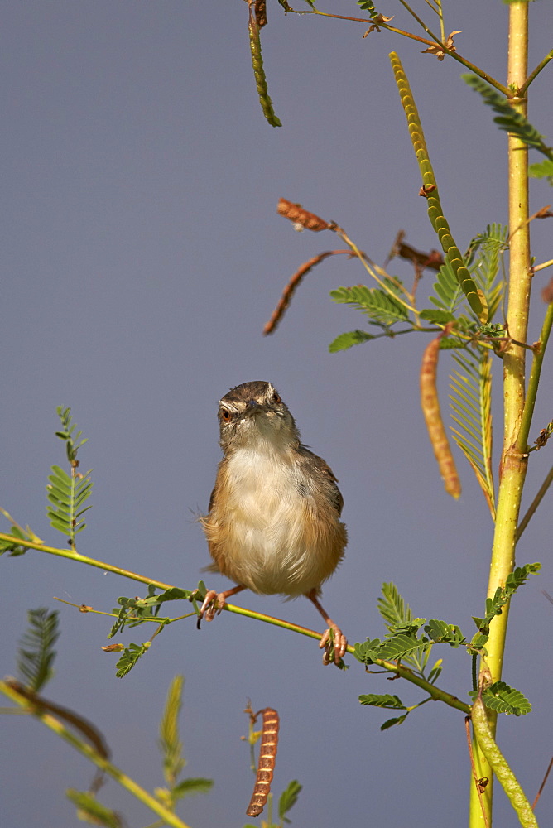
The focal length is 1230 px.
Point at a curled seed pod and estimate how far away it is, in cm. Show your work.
Position in the image: (435, 417)
Endpoints: (429, 343), (455, 498)
Apparent span = √((455 - 429)² + (498 - 343)²) = 157 px
Actual span ≈ 4.3 cm
Distance from the camera = focal length · actual span / apparent span = 1230 · 4.3 / 157 = 33.7 cm
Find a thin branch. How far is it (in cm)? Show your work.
Position in the image: (424, 41)
Endpoints: (293, 10), (512, 93)
Apparent span = √((512 - 293)² + (93 - 10)²) = 234 px
Actual span ≈ 7.8 cm
Distance from the camera = focal length · actual span / apparent span = 1230 · 7.8 / 234 = 41.0 cm
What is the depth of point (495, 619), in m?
0.41
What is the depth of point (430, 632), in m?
0.41
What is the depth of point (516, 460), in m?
0.41
